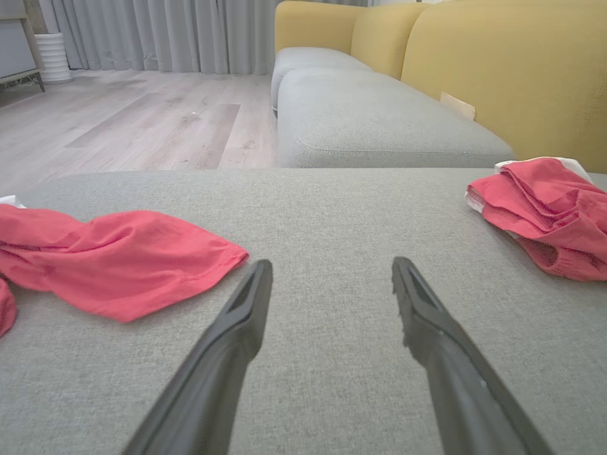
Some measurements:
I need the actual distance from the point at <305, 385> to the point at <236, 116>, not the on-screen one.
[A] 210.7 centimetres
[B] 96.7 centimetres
[A]
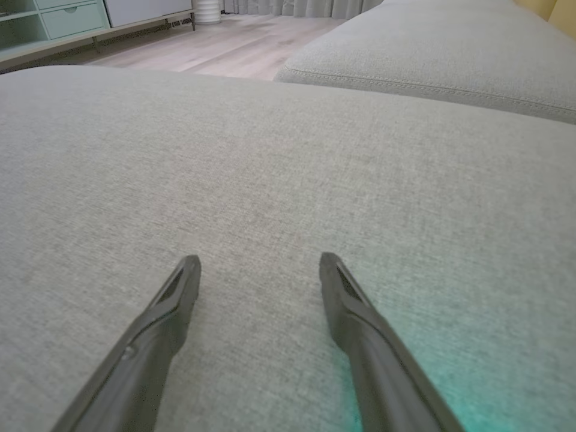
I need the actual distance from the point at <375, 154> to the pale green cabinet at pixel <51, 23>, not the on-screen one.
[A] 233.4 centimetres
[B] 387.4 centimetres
[A]
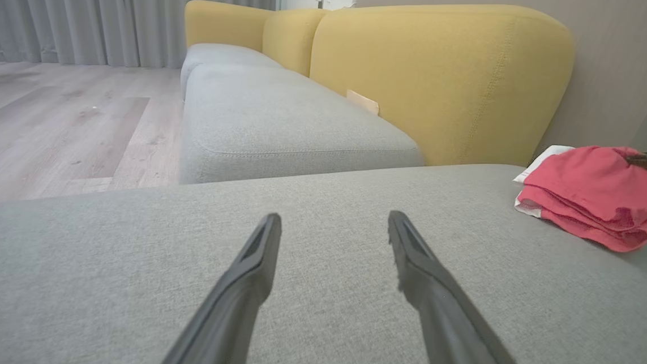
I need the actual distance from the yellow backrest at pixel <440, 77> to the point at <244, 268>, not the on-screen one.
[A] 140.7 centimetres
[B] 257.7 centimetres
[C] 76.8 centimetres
[C]
